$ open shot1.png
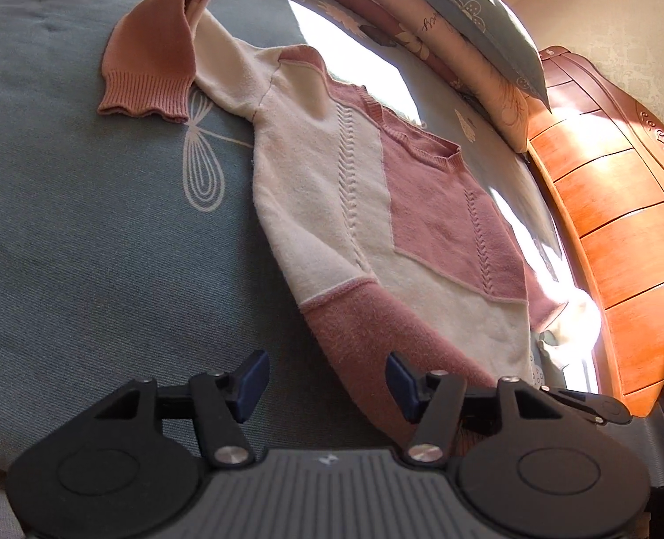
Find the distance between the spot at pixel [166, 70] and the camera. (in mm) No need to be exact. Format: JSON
{"answer_mm": 221}

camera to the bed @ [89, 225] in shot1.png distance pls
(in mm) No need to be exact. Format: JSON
{"answer_mm": 156}

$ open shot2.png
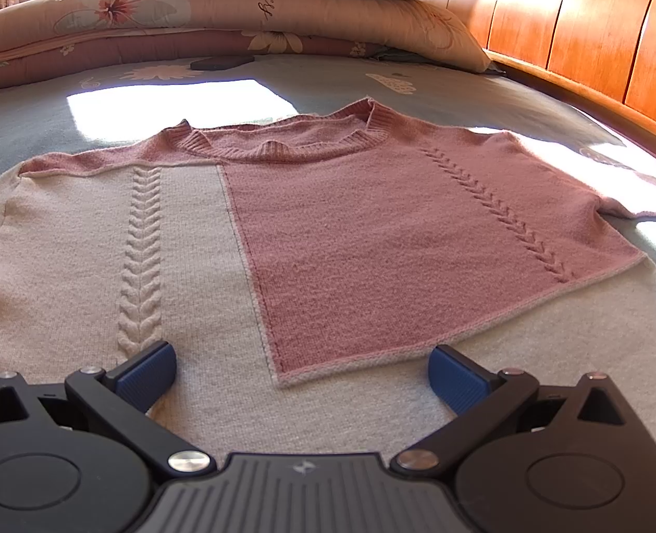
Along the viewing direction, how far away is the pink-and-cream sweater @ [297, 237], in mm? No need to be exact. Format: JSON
{"answer_mm": 214}

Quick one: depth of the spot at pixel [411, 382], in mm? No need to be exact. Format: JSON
{"answer_mm": 143}

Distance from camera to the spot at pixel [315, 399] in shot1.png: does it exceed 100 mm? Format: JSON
{"answer": true}

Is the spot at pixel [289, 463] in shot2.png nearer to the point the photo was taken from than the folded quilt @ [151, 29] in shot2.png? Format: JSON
{"answer": true}

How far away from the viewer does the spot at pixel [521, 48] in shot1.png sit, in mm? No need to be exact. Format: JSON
{"answer_mm": 722}

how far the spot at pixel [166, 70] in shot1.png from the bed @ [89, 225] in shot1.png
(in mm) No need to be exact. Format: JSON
{"answer_mm": 161}

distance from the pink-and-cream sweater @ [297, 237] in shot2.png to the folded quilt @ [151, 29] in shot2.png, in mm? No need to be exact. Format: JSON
{"answer_mm": 742}

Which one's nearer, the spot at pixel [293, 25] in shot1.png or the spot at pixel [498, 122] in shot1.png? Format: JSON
{"answer": "spot at pixel [293, 25] in shot1.png"}

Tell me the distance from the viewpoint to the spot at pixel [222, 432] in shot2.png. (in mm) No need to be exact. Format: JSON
{"answer_mm": 119}

